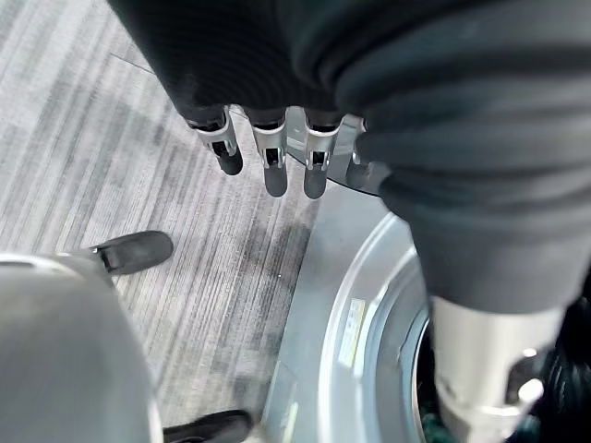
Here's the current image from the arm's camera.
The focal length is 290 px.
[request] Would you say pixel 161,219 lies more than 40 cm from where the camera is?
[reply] yep
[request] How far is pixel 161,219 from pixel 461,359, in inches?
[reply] 21.2 in
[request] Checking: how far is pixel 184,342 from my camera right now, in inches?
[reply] 20.7 in
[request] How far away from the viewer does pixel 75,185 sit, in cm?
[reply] 47.0 cm
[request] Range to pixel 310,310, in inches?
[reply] 20.3 in
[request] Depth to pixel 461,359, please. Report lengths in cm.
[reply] 7.5 cm
